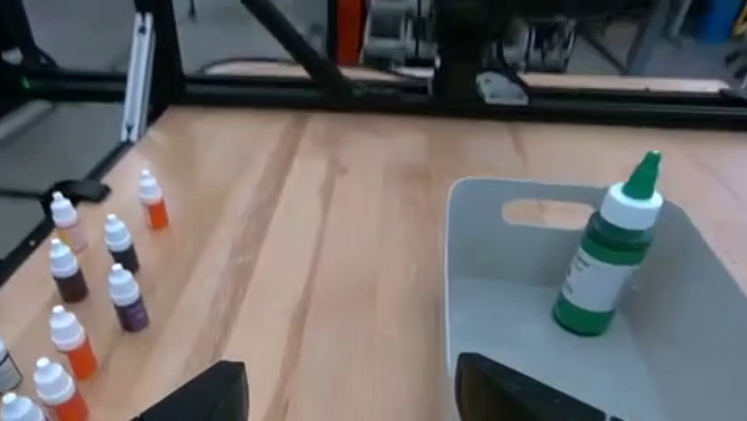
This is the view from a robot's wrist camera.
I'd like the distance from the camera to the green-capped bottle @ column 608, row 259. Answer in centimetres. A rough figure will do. ~29 cm
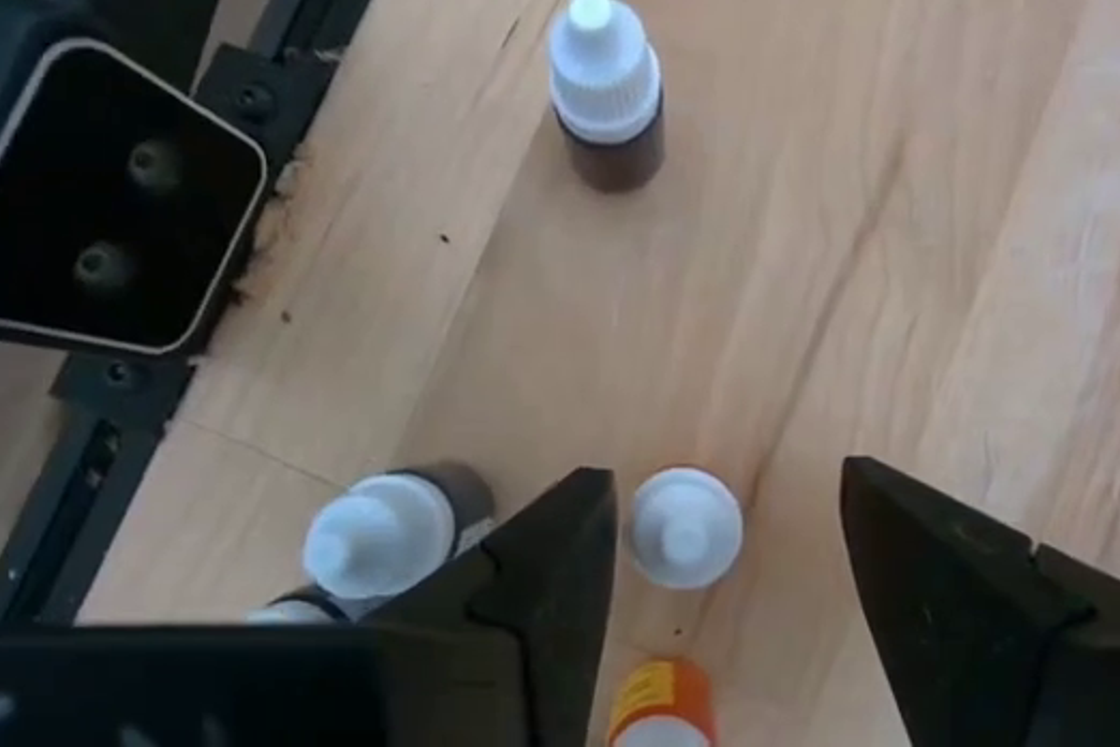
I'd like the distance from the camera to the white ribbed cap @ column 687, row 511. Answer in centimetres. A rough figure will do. ~9 cm
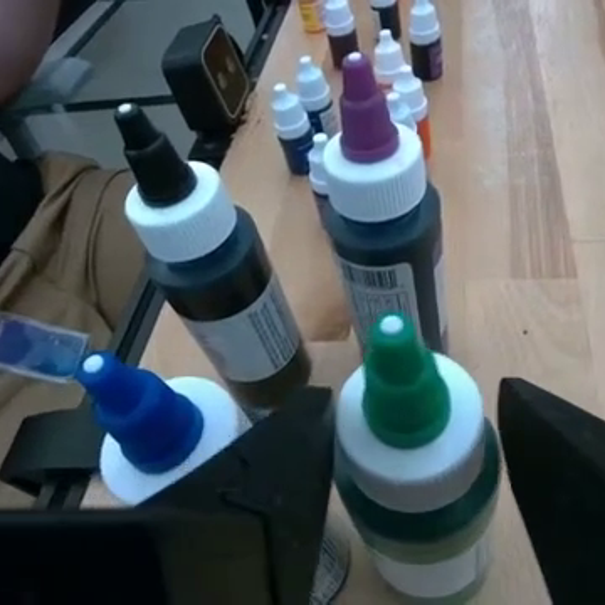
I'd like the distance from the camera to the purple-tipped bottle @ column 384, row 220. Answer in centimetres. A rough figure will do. ~15 cm
